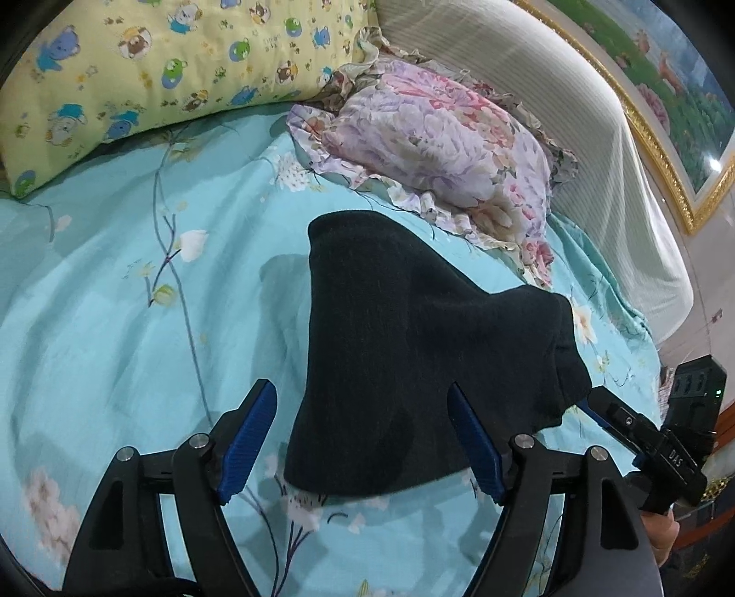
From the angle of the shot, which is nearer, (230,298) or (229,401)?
(229,401)

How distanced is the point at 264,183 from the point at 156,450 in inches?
8.54

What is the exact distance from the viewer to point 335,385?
122 mm

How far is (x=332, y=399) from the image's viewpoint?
0.120 metres

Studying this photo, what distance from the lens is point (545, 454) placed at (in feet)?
0.202

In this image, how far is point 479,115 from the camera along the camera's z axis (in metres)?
0.316

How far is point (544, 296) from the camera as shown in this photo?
198 mm

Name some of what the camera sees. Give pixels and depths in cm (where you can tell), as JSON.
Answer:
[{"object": "turquoise floral bedsheet", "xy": [101, 322]}, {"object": "striped headboard cushion", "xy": [574, 129]}, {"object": "floral ruffled pillow", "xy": [437, 138], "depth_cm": 30.6}, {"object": "dark pants", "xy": [404, 349], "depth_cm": 14.4}, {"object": "yellow cartoon-print pillow", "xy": [161, 69]}]

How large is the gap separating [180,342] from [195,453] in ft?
0.323

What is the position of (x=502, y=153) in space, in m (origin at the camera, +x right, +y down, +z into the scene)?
(0.204, -0.227, 0.329)

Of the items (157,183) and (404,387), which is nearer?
(404,387)

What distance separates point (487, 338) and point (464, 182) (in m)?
0.248

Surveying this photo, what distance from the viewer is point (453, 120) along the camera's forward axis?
31.3 cm

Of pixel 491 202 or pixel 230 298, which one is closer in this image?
pixel 230 298

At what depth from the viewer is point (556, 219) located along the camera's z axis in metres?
0.456

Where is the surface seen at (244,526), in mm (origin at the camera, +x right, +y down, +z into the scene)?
(-61, 113, 107)

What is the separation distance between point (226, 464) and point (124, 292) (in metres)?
0.139

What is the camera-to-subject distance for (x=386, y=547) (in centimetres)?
12.8
